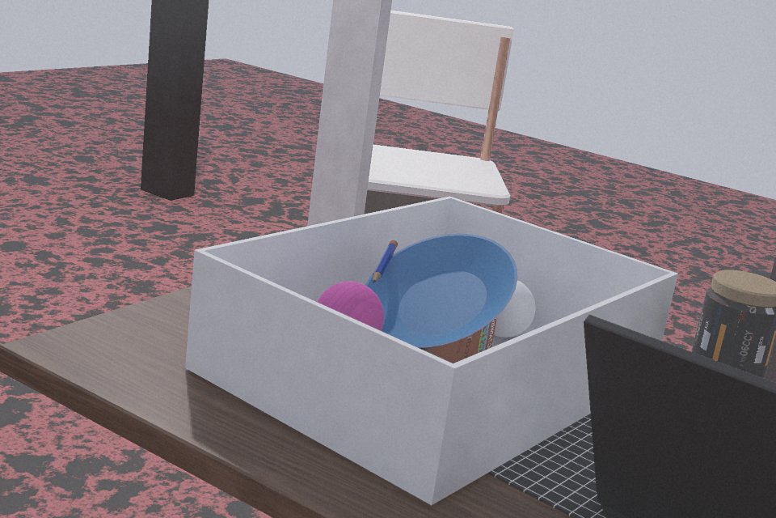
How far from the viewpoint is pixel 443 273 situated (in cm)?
109.8

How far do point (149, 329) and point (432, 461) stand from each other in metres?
0.39

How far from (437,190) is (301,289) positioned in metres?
1.64

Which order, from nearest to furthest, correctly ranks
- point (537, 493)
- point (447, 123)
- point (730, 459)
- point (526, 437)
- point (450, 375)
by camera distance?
point (730, 459)
point (450, 375)
point (537, 493)
point (526, 437)
point (447, 123)

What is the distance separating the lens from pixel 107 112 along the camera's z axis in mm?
5048

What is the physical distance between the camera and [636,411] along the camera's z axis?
741 mm

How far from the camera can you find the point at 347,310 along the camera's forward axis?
0.96m

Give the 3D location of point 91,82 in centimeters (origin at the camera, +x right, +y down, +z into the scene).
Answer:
(-162.0, -96.6, 569.5)

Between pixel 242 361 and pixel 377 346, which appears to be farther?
pixel 242 361

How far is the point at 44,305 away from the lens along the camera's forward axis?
279.7 cm

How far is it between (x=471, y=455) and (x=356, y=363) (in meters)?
0.12

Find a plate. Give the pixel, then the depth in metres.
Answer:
[444, 288], 1.079 metres

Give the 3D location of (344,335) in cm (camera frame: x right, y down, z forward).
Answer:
(-3.6, 6.3, 85.6)

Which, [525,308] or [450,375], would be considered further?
[525,308]

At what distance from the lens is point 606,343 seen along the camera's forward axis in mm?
712

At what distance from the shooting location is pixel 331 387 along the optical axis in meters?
0.88

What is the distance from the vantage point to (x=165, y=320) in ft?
3.62

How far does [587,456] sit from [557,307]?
27.5 centimetres
